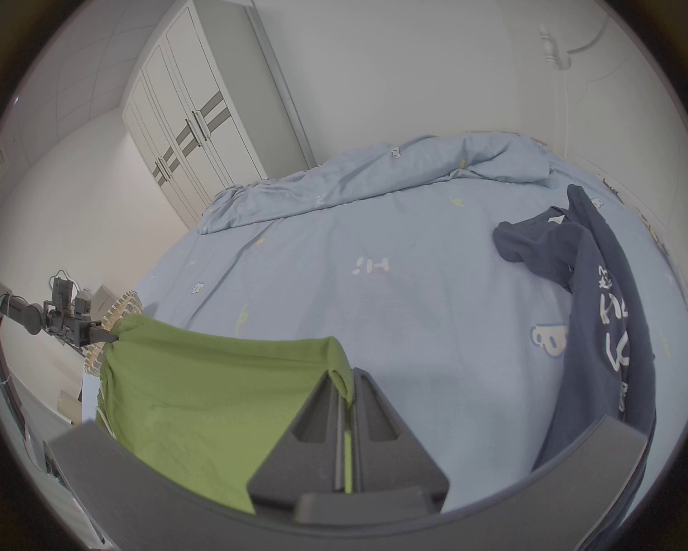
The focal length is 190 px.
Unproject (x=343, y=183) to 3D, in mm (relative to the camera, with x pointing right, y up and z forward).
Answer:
(-1, 229, 437)

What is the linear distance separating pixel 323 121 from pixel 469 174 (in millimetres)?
1247

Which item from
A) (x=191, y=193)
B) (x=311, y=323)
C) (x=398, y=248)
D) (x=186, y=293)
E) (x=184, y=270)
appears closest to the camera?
(x=311, y=323)

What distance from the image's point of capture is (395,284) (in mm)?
213

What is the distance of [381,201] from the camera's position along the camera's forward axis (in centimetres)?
38.9

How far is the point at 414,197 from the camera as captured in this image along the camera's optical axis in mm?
365

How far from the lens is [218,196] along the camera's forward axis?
0.871m

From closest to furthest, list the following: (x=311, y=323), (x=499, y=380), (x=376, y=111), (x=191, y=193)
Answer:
(x=499, y=380) < (x=311, y=323) < (x=376, y=111) < (x=191, y=193)

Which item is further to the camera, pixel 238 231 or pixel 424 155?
pixel 238 231

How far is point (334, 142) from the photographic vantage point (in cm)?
122.6

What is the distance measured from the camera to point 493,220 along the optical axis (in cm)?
24.2

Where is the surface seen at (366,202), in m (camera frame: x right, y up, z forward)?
(0.052, 0.166, 0.405)

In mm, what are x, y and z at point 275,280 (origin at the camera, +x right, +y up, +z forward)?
(-109, -8, 288)

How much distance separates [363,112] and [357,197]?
109.9 centimetres

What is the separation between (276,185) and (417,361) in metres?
0.628

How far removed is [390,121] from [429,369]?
1.433 meters

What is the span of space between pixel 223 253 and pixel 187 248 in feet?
1.396

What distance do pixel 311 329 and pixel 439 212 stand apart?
286mm

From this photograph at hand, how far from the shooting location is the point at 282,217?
1.636 ft

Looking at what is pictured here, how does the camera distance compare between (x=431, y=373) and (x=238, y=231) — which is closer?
(x=431, y=373)

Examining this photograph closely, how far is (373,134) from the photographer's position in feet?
3.633

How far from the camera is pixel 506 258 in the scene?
0.601ft

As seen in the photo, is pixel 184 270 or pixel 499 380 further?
pixel 184 270
